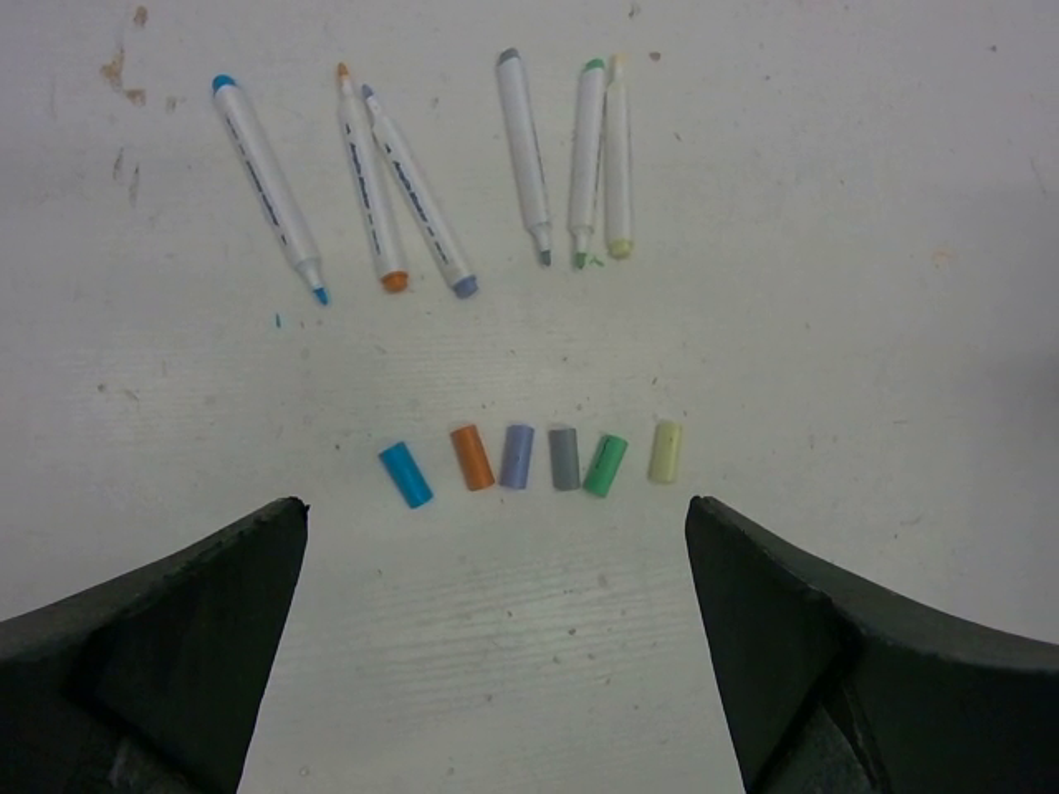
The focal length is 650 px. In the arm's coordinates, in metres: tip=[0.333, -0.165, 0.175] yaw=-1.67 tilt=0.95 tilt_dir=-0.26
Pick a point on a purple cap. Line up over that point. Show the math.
Purple cap: at (520, 434)
Where the gripper would land: (439, 484)
Gap right in the image ≈ 0.038 m
Gap up in the image ≈ 0.024 m
Image right, in the arm's axes = (cos(yaw), sin(yaw)) = (cos(-1.67), sin(-1.67)) = (-0.099, -0.995)
Image up, in the arm's axes = (-sin(yaw), cos(yaw)) = (0.995, -0.099)
Move = gap right · image right + gap up · image up = 0.038 · (-0.099, -0.995) + 0.024 · (0.995, -0.099) = (0.020, -0.040) m
Goal = tip + move = (0.333, -0.165) + (0.020, -0.040) = (0.353, -0.205) m
Distance to move = √(0.020² + (-0.040)²) = 0.045 m
Already lined up (within 0.02 m)? 0.045 ≥ 0.02, so no
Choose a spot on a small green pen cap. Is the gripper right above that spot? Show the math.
Small green pen cap: at (613, 447)
Where the gripper would land: (439, 484)
Gap right in the image ≈ 0.086 m
Gap up in the image ≈ 0.019 m
Image right, in the arm's axes = (cos(yaw), sin(yaw)) = (cos(-1.67), sin(-1.67)) = (-0.099, -0.995)
Image up, in the arm's axes = (-sin(yaw), cos(yaw)) = (0.995, -0.099)
Move = gap right · image right + gap up · image up = 0.086 · (-0.099, -0.995) + 0.019 · (0.995, -0.099) = (0.010, -0.087) m
Goal = tip + move = (0.333, -0.165) + (0.010, -0.087) = (0.343, -0.252) m
Distance to move = √(0.010² + (-0.087)²) = 0.088 m
Lined up (within 0.02 m)? 0.088 ≥ 0.02, so no
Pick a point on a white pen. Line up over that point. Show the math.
White pen: at (439, 239)
Where the gripper would land: (439, 484)
Gap right in the image ≈ -0.004 m
Gap up in the image ≈ 0.116 m
Image right, in the arm's axes = (cos(yaw), sin(yaw)) = (cos(-1.67), sin(-1.67)) = (-0.099, -0.995)
Image up, in the arm's axes = (-sin(yaw), cos(yaw)) = (0.995, -0.099)
Move = gap right · image right + gap up · image up = -0.004 · (-0.099, -0.995) + 0.116 · (0.995, -0.099) = (0.116, -0.008) m
Goal = tip + move = (0.333, -0.165) + (0.116, -0.008) = (0.449, -0.173) m
Distance to move = √(0.116² + (-0.008)²) = 0.116 m
Already lined up (within 0.02 m)? 0.116 ≥ 0.02, so no
